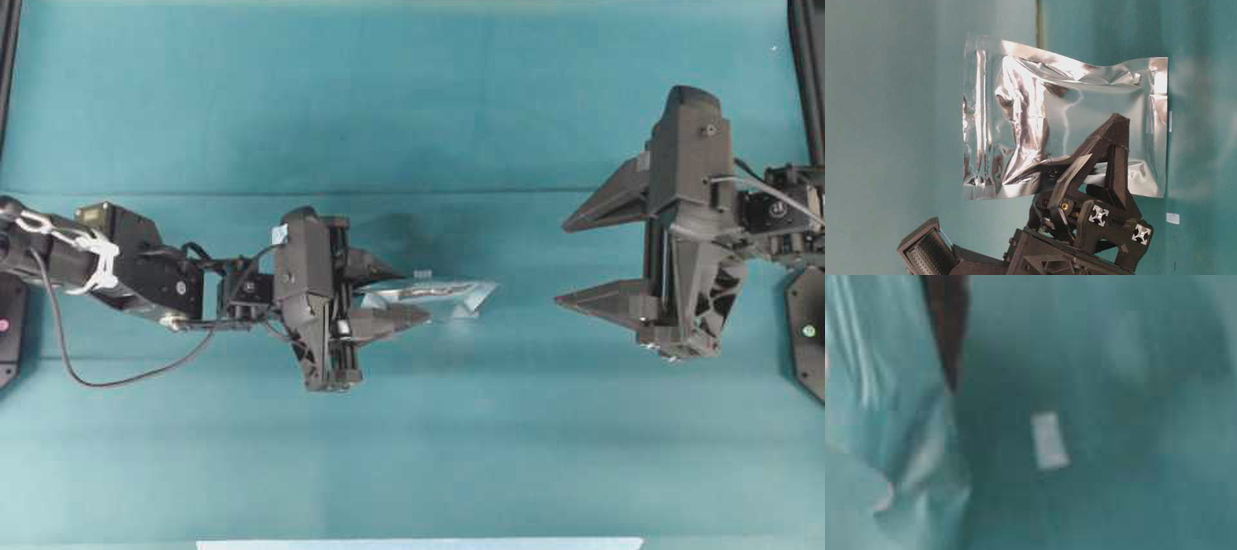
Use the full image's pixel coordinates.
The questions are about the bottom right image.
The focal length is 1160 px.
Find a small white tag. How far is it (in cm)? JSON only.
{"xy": [1050, 439], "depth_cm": 37.9}
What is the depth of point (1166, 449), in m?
0.38
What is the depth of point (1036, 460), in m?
0.38
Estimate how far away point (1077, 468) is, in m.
0.38
